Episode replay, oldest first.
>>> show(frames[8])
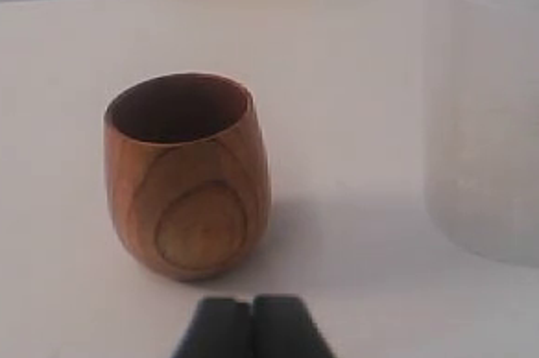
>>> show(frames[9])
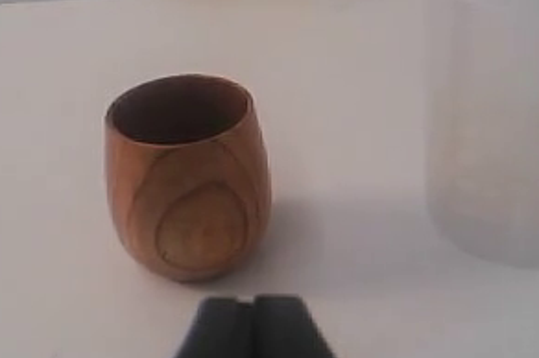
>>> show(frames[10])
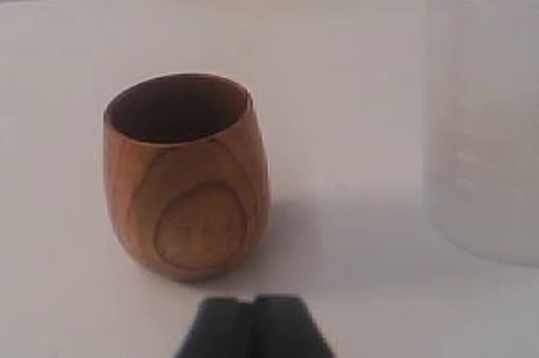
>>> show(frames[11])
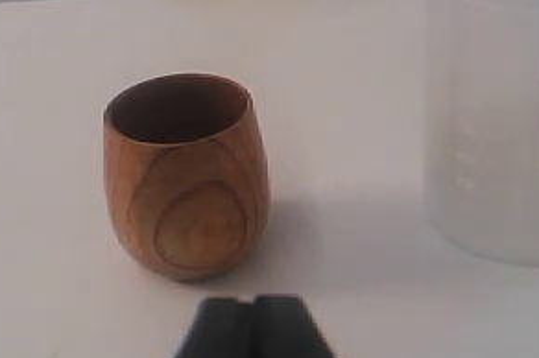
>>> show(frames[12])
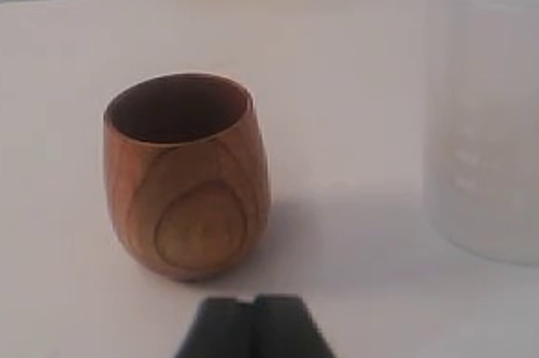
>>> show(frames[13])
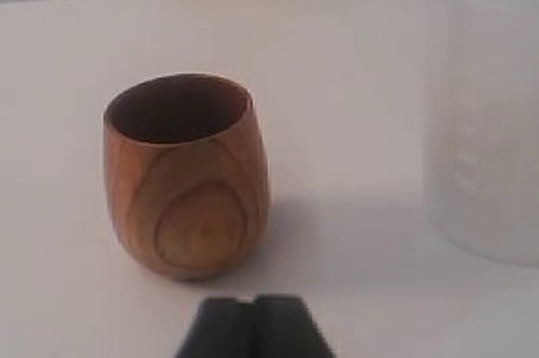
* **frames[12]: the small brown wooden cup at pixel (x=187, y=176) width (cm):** 7
